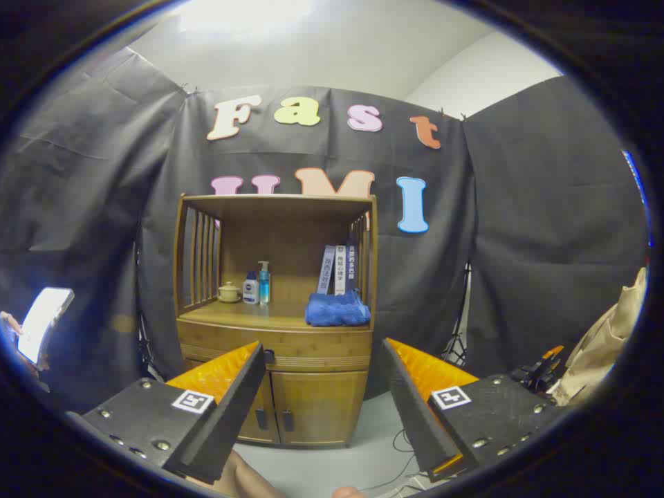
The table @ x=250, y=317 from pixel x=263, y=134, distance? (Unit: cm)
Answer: 92.9 centimeters
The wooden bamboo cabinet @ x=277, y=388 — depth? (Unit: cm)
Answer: 51.5 centimeters
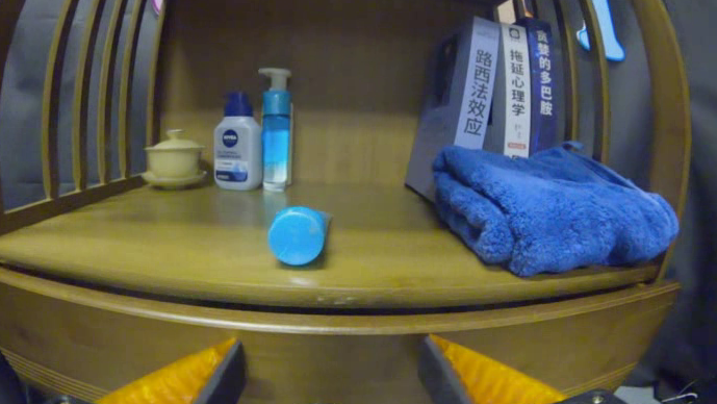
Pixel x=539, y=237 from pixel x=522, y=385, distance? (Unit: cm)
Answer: 11.0 centimeters
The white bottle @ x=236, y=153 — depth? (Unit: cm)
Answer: 41.2 centimeters
